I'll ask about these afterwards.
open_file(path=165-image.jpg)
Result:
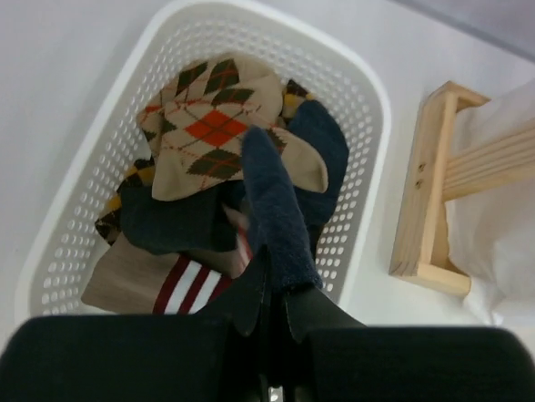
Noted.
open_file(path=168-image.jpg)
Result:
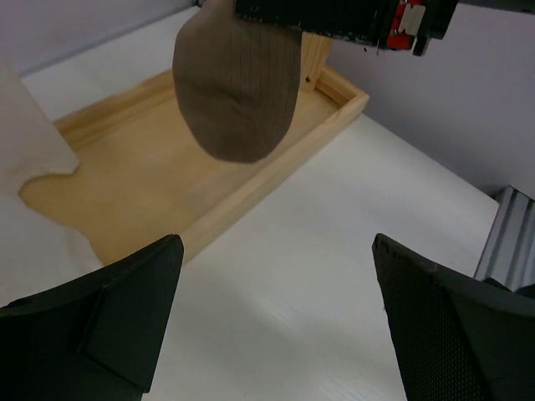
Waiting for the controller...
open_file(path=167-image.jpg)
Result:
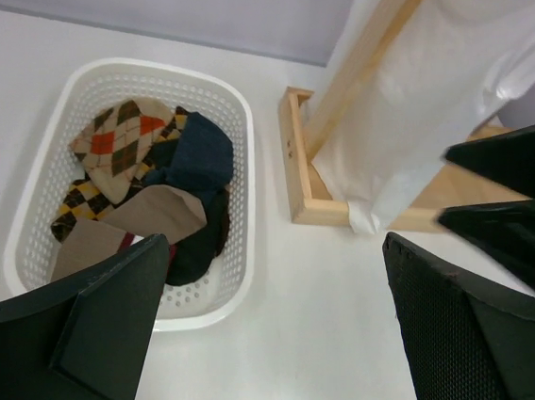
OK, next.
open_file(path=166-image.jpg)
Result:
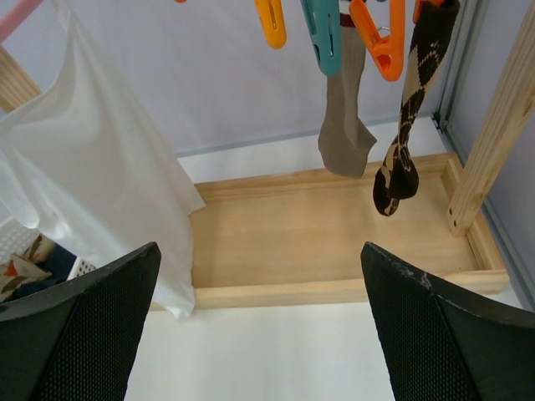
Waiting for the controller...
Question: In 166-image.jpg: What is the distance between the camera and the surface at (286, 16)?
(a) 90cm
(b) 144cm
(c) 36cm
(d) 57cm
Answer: d

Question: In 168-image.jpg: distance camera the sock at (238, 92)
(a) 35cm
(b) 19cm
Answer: b

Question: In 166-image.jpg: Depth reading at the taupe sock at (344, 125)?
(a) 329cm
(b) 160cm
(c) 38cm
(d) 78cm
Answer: c

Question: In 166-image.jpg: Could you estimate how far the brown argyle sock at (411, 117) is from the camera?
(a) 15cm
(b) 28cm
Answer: b

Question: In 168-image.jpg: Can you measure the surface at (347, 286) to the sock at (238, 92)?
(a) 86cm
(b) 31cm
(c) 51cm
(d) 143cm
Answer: b

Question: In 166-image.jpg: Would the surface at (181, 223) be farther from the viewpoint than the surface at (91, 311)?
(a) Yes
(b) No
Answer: a

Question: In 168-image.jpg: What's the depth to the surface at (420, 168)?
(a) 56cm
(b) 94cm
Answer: a

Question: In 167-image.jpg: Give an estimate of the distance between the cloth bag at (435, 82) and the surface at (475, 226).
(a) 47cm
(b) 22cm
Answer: b

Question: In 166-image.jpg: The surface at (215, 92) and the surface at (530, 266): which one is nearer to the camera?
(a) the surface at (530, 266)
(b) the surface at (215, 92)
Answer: a

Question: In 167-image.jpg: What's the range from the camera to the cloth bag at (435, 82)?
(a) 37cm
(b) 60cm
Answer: a

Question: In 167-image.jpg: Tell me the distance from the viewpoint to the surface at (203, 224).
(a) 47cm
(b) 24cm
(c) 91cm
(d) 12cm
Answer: a

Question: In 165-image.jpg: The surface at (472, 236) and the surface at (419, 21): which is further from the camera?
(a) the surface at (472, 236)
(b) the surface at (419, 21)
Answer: b

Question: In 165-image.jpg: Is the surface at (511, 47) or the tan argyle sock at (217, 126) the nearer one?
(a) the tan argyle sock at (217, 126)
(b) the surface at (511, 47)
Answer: a

